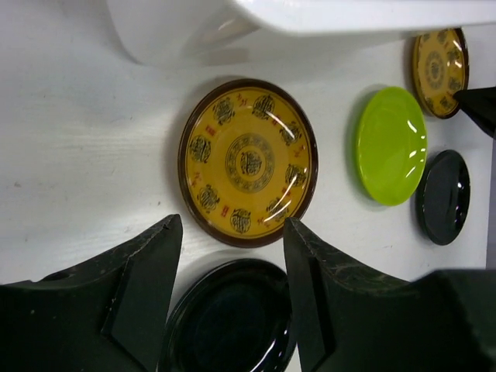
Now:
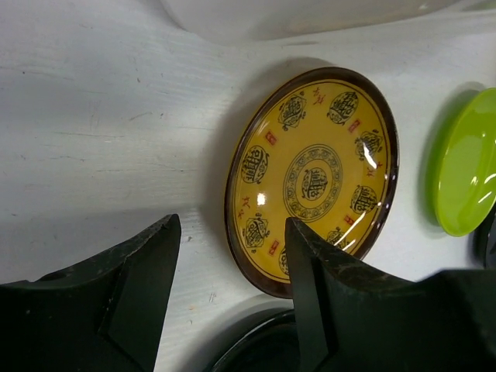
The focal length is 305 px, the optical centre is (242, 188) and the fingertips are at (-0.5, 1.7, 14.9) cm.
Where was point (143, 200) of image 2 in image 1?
[123, 175]
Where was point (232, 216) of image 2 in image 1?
[187, 186]
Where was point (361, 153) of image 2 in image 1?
[286, 139]
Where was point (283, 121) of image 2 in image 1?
[217, 118]
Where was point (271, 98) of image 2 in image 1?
[202, 101]
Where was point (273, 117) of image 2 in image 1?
[209, 115]
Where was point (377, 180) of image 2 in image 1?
[303, 159]
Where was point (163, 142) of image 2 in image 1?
[134, 137]
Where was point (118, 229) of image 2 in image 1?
[110, 194]
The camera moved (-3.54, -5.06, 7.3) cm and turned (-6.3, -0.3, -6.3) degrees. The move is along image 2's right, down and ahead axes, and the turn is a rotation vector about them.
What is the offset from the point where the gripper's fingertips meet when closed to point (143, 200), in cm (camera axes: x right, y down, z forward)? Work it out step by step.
Same point in image 1: (123, 175)
Lens distortion: small
With the camera's turn undone = (123, 175) rotated by (6.3, 0.3, 6.3) degrees = (127, 128)
Shift in y = 128 − 200 = -72 px
Pixels from centre = 128 − 188 = -60 px
Depth = (focal length × move down − pixels from centre × move ahead) / shift = (305 × (-5.06) − (-60) × 7.3) / (-72) = (-1543.3 − (-438)) / (-72) = -1105.3 / (-72) = 15.4 cm
Right of the camera = (x − centre x) × depth / focal length = (143 − 242) × 15.4 / 305 = -5.0 cm
Down from the camera = (y − centre y) × depth / focal length = (200 − 188) × 15.4 / 305 = 0.6 cm
From the fingertips = (right, down, depth) − fingertips = (-5.0, 0.6, 15.4) − (-0.5, 1.7, 14.9) = (-4.5, -1.1, 0.5) cm
Between the fingers? maybe
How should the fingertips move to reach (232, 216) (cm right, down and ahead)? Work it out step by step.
Same point in image 1: (187, 186)
Lens distortion: small
With the camera's turn undone = (187, 186) rotated by (6.3, 0.3, 6.3) degrees = (191, 146)
Shift in y = 146 − 216 = -70 px
Pixels from centre = 146 − 188 = -42 px
Depth = (focal length × move down − pixels from centre × move ahead) / shift = (305 × (-5.06) − (-42) × 7.3) / (-70) = (-1543.3 − (-306.6)) / (-70) = -1236.7 / (-70) = 17.7 cm
Right of the camera = (x − centre x) × depth / focal length = (232 − 242) × 17.7 / 305 = -0.6 cm
Down from the camera = (y − centre y) × depth / focal length = (216 − 188) × 17.7 / 305 = 1.6 cm
From the fingertips = (right, down, depth) − fingertips = (-0.6, 1.6, 17.7) − (-0.5, 1.7, 14.9) = (-0.1, -0.1, 2.8) cm
Between the fingers? no
